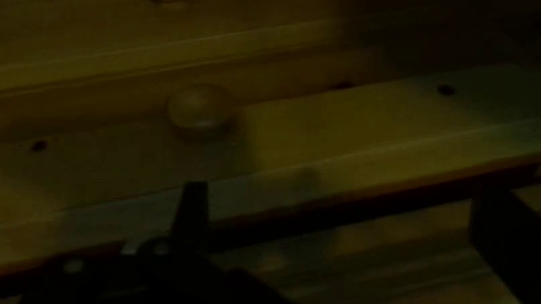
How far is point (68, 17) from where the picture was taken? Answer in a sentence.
The depth of point (68, 17) is 46.6 centimeters.

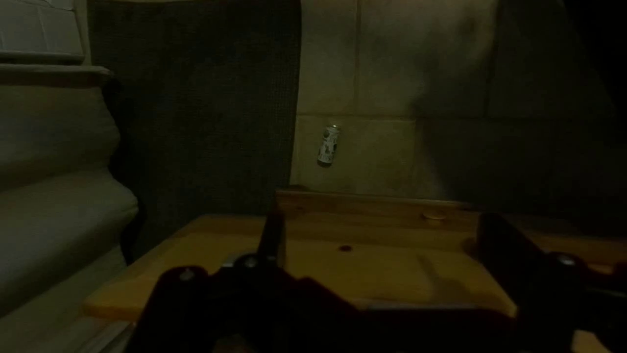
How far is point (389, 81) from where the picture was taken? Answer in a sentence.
The depth of point (389, 81) is 87.2 centimeters.

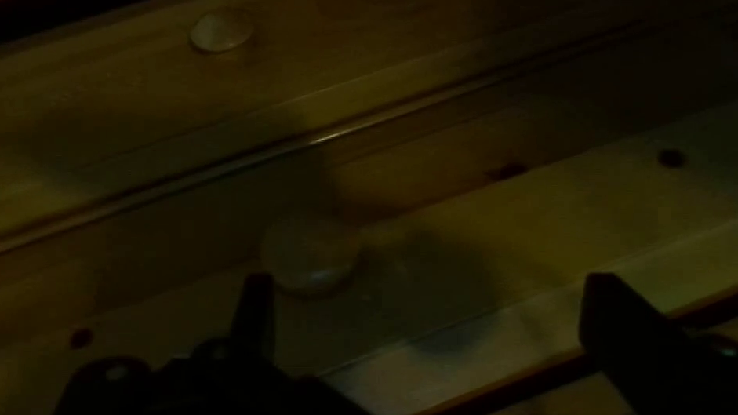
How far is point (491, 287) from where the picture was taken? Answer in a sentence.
The depth of point (491, 287) is 25.1 centimeters.

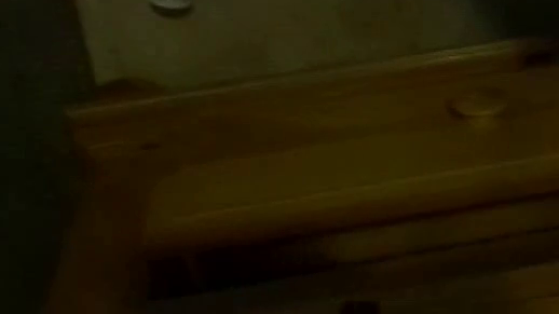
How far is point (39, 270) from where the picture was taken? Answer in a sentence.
The depth of point (39, 270) is 96.3 centimeters.

